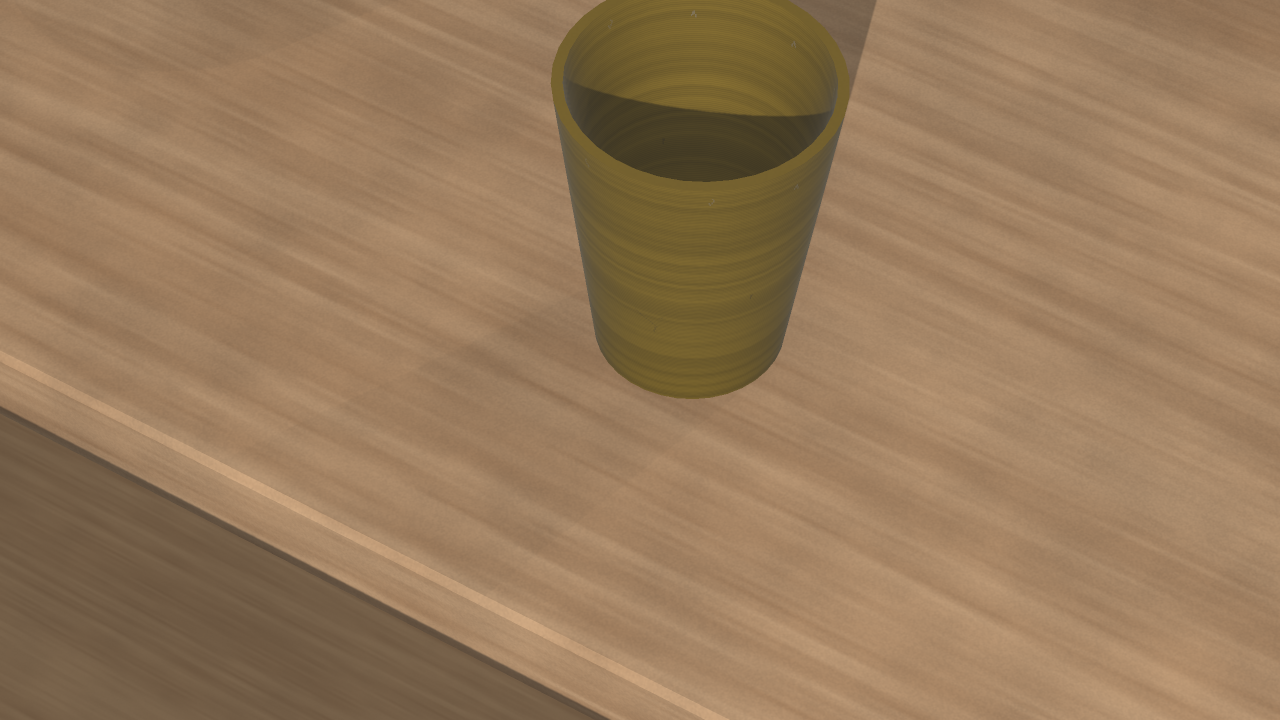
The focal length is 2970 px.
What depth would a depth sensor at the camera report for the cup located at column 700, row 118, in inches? Looks like 31.6 inches.
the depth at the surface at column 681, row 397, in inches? 31.7 inches.
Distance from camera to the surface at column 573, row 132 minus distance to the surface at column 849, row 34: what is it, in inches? Depth difference is -6.3 inches.
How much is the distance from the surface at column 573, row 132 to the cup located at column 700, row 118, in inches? 2.9 inches
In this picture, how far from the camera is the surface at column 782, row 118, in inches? I'd say 31.1 inches.
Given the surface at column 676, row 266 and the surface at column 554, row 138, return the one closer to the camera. The surface at column 676, row 266.
